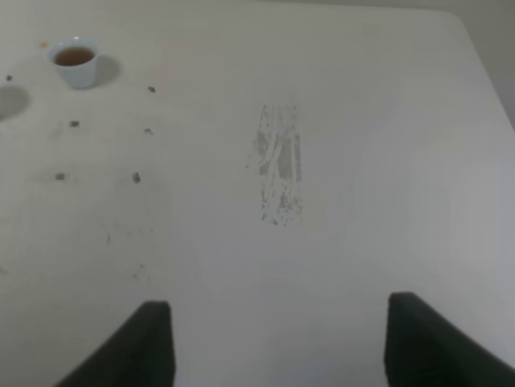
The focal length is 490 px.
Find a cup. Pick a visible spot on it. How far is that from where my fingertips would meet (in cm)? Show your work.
Where the fingertips would meet: pixel (269, 316), depth ≈ 12.0 cm
Cup: pixel (77, 68), depth ≈ 52.3 cm
Forward = object depth - fingertip depth = 52.3 - 12.0 = 40.3 cm
Right of the fingertips ≈ -19.5 cm
Down from the fingertips ≈ -16.3 cm
Straight-line distance = √(forward² + right² + down²) = √(40.3² + (-19.5)² + (-16.3)²) = 47.6 cm
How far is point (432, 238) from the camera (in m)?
0.449
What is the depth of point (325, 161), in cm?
50.6
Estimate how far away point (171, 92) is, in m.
0.560
